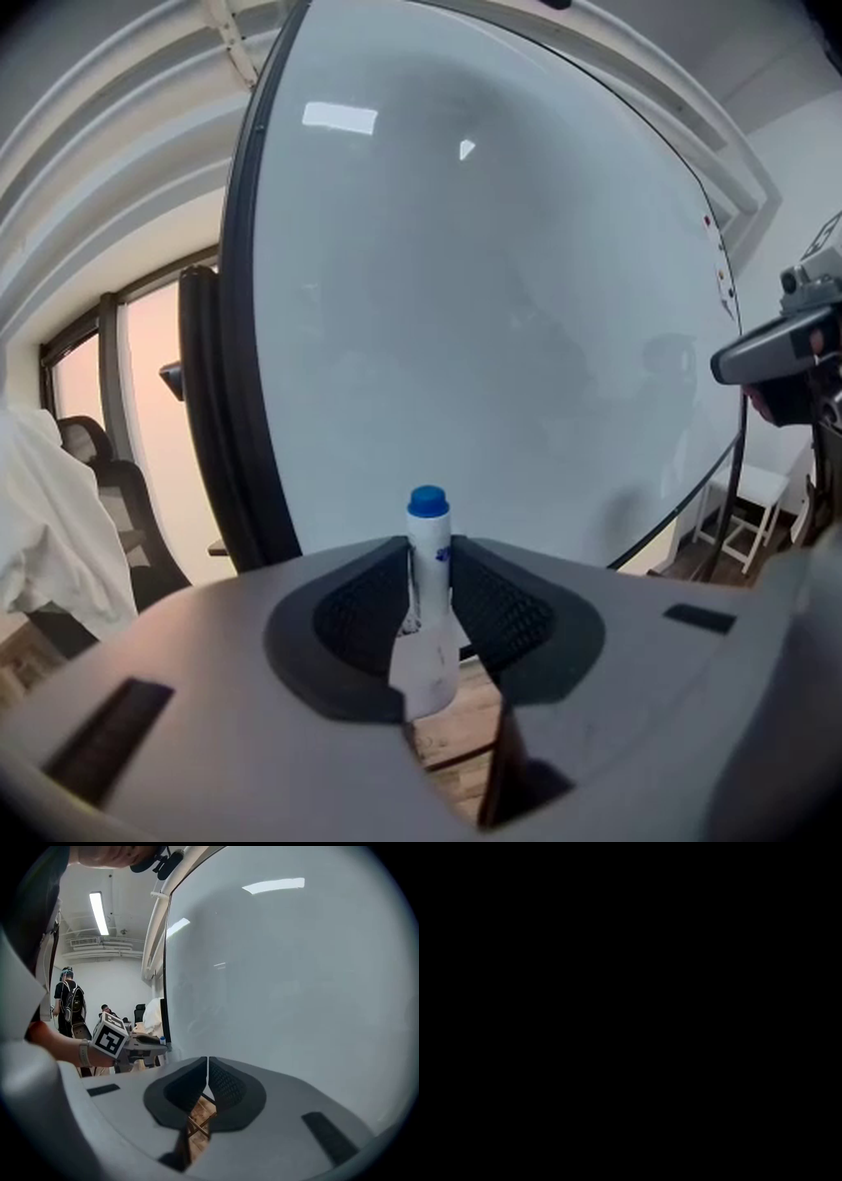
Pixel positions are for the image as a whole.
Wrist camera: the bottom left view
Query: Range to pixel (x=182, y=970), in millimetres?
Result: ~270 millimetres
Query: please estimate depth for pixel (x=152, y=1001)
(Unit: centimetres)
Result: ~102.6 centimetres
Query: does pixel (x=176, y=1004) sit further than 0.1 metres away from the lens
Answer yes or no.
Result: yes
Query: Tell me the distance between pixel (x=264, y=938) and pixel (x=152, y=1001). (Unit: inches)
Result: ~45.9 inches
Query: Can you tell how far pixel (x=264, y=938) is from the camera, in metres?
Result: ~0.118 metres
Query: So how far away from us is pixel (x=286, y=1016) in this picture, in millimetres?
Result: ~114 millimetres
